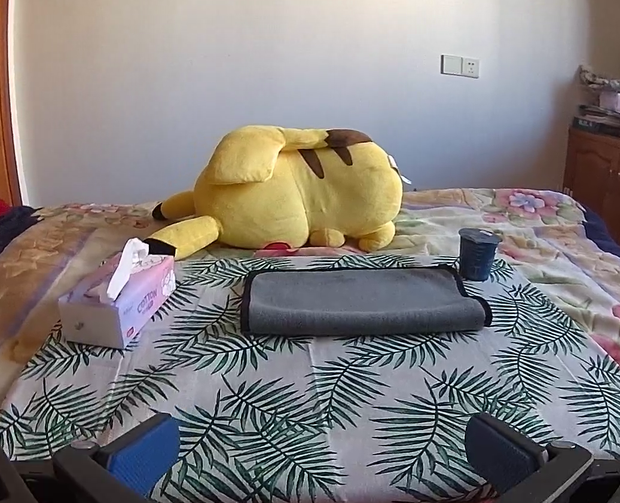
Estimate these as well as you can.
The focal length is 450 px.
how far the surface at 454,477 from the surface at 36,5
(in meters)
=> Roughly 2.16 m.
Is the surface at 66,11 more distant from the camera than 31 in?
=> Yep.
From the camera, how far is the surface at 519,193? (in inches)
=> Roughly 45 in.
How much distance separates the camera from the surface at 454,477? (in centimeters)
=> Roughly 29 cm.
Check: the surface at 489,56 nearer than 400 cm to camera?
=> Yep.
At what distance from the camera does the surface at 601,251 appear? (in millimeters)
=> Roughly 874 mm.
